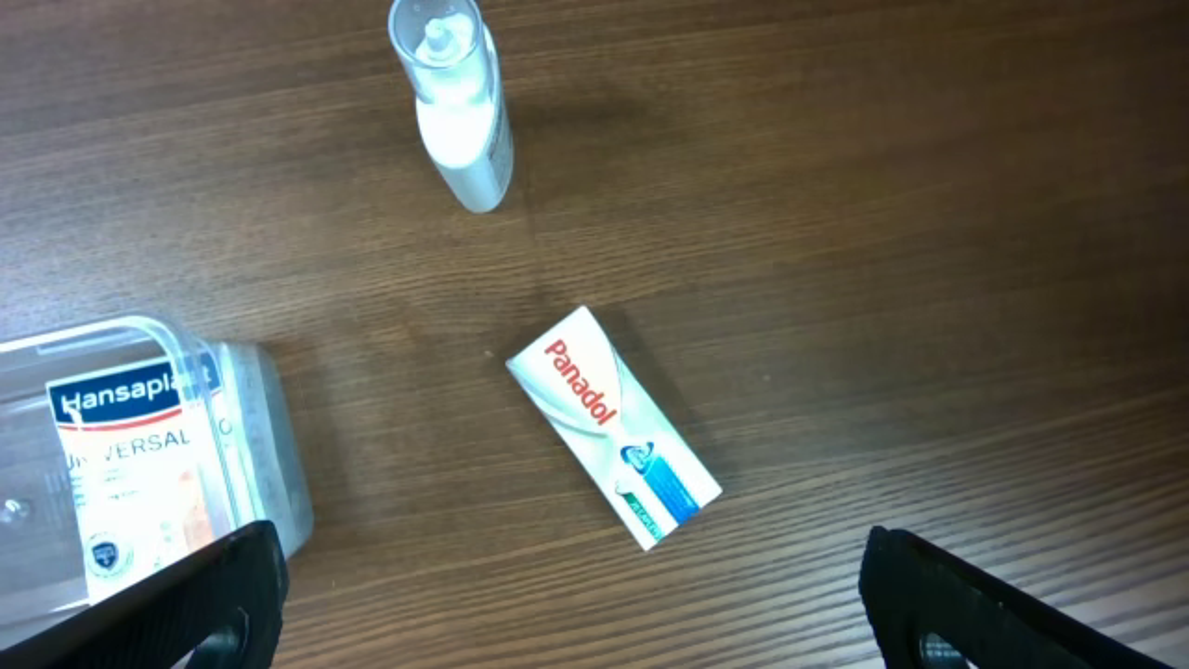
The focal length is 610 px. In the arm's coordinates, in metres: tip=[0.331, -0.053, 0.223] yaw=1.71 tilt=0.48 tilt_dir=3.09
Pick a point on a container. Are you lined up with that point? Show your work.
Container: pixel (151, 461)
Going straight down, the gripper lands at: (548, 418)
Error right in the image ≈ -0.179 m
Error up in the image ≈ -0.018 m
Image right, in the arm's axes = (cos(yaw), sin(yaw)) = (cos(1.71), sin(1.71)) = (-0.139, 0.990)
Image up, in the arm's axes = (-sin(yaw), cos(yaw)) = (-0.990, -0.139)
Move = error right × image right + error up × image up = -0.179 × (-0.139, 0.990) + (-0.018) × (-0.990, -0.139) = (0.043, -0.175) m
Goal = tip + move = (0.331, -0.053) + (0.043, -0.175) = (0.374, -0.228) m
Length of the move = √(0.043² + (-0.175)²) = 0.180 m
Lined up (within 0.02 m)? 0.180 ≥ 0.02, so no
